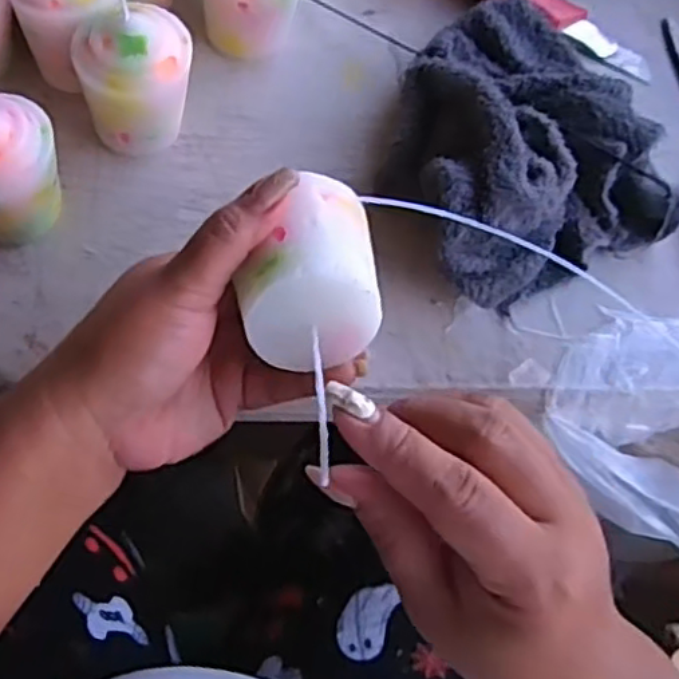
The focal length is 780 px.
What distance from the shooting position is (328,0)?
471 mm

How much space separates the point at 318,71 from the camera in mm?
453

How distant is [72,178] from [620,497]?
329 millimetres

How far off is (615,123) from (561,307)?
9.6 centimetres

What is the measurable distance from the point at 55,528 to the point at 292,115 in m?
0.26

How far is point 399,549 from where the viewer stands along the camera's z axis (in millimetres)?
266

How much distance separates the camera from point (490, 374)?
397 mm

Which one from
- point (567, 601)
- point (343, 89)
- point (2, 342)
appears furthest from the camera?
point (343, 89)

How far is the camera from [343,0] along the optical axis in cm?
47.5

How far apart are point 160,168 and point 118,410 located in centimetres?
17.8

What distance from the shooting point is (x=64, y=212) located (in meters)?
0.39

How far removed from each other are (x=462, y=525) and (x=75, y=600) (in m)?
0.32

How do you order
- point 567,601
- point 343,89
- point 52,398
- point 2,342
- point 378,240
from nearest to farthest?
point 567,601 < point 52,398 < point 2,342 < point 378,240 < point 343,89

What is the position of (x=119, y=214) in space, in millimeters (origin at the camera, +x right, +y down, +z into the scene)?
(-116, -66, 395)

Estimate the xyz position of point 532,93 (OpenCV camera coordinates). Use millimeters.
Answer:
(98, -130, 428)

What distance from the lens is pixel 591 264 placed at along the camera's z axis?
16.69 inches

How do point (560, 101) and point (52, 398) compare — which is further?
point (560, 101)

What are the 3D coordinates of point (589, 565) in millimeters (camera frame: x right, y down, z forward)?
(73, 67, 254)

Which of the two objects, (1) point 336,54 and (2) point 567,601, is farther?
(1) point 336,54

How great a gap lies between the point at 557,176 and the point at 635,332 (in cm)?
9.1

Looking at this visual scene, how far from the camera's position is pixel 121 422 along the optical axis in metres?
0.28

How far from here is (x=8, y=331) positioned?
0.36 metres
